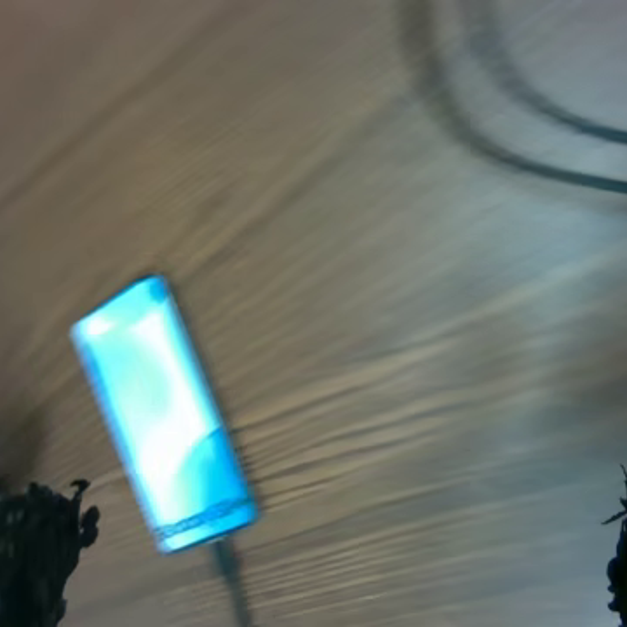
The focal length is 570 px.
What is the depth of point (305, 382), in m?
0.308
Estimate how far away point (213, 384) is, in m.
0.332
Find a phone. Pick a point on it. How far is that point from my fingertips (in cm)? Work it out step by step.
Where the fingertips would meet: pixel (352, 518), depth ~ 9.5 cm
Phone: pixel (166, 418), depth ~ 33.5 cm
Ahead = object depth - fingertip depth = 33.5 - 9.5 = 24.0 cm
Right of the fingertips ~ -11.1 cm
Down from the fingertips ~ 2.9 cm
Straight-line distance = sqrt(ahead**2 + right**2 + down**2) = sqrt(24.0**2 + (-11.1)**2 + 2.9**2) = 26.6 cm
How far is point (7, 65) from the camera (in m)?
0.385
